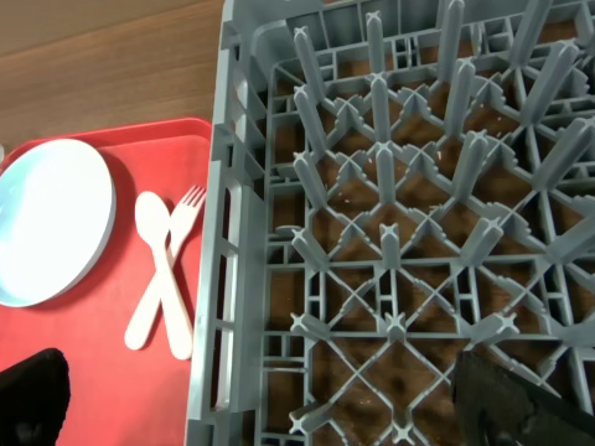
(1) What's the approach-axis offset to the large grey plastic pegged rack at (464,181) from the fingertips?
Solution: 0.188 m
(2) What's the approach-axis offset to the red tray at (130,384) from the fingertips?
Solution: 0.181 m
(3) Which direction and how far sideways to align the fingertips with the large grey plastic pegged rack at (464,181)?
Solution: 0.137 m right
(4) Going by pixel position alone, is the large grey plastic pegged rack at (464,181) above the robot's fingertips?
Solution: Yes
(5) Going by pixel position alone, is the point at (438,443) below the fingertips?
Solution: Yes
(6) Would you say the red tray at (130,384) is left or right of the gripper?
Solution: Left
